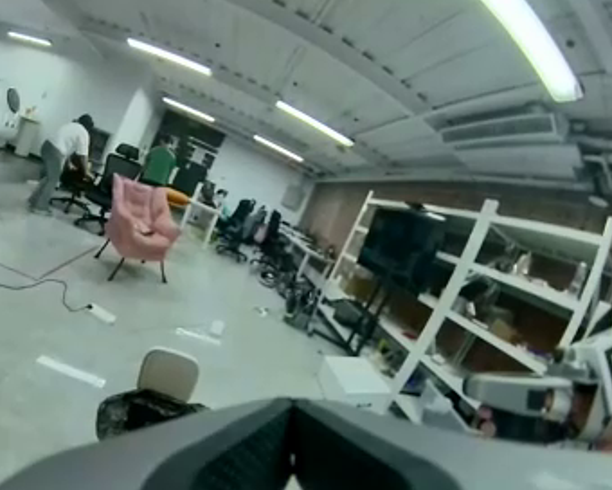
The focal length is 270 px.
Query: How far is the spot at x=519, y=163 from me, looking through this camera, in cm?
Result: 227.1 centimetres
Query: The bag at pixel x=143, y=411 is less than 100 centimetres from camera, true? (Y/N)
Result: Y
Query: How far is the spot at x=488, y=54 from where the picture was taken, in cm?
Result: 165.5 centimetres
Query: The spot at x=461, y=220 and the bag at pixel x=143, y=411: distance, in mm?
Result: 2753 millimetres
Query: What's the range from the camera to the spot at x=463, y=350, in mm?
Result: 2318 millimetres
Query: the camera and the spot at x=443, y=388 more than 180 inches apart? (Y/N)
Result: N
